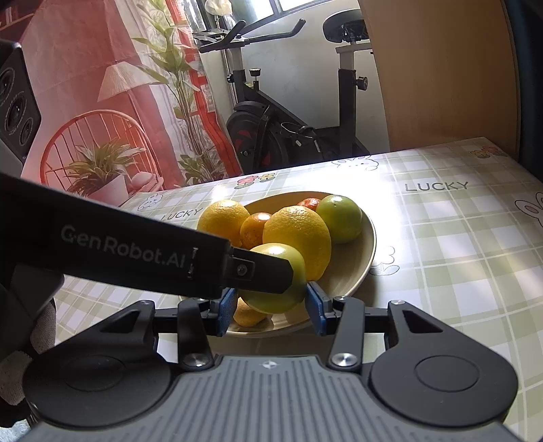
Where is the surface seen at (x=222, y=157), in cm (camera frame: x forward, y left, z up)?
(121.1, 23.2, 33.0)

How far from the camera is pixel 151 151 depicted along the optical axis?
81.1 centimetres

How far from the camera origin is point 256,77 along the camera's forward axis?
1.056 meters

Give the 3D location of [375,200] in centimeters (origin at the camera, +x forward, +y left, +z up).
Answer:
(29.1, -12.9, 2.9)

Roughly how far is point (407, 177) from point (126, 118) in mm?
840

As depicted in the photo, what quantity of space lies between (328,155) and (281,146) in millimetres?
261

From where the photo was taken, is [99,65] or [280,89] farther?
[280,89]

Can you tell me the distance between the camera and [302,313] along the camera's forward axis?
0.607 ft

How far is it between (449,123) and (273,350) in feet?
1.698

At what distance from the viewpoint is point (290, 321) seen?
0.591 feet

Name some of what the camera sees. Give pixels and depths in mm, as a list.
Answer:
- small orange fruit (248, 316): 177 mm
- beige plate (353, 269): 205 mm
- exercise bike (288, 129): 901 mm

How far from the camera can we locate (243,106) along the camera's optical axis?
1.172 metres

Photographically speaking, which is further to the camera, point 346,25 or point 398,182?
point 346,25

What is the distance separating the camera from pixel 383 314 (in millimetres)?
88

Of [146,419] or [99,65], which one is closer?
[146,419]

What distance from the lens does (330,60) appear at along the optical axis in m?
1.046

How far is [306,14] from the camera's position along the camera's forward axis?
35.55 inches

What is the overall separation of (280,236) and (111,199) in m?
0.722
